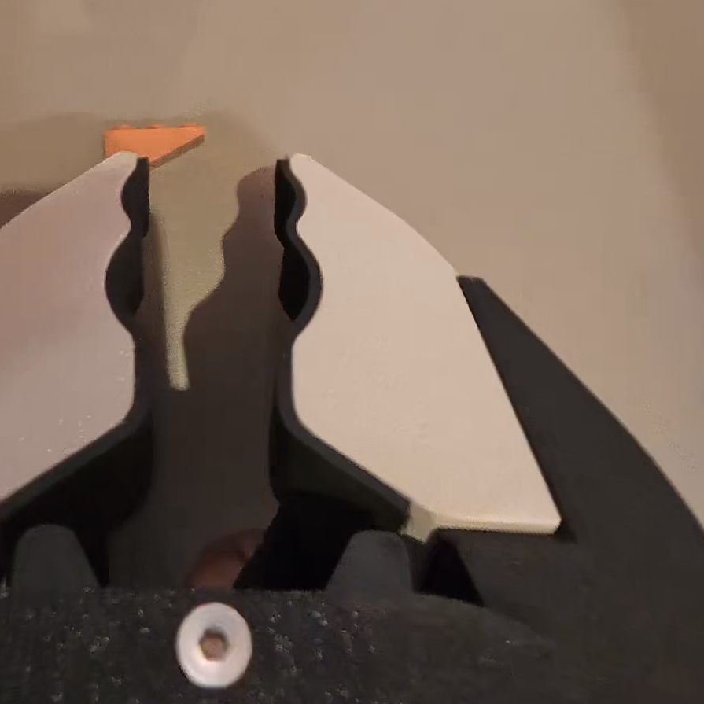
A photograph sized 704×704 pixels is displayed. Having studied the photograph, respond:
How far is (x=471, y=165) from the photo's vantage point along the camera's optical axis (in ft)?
0.55

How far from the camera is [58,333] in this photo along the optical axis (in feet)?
0.26

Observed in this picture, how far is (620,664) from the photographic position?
0.07 m

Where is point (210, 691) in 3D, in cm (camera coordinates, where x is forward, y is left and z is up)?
(5.4, 1.2, -2.5)

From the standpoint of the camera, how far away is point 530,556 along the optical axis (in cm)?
7.2

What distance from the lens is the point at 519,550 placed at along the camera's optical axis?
0.236ft

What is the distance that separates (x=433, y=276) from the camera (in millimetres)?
100

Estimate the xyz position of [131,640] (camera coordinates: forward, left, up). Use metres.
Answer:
(0.054, 0.018, -0.022)

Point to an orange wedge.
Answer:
(154, 141)

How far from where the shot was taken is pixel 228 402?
0.491 feet

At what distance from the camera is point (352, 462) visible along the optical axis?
0.243 ft
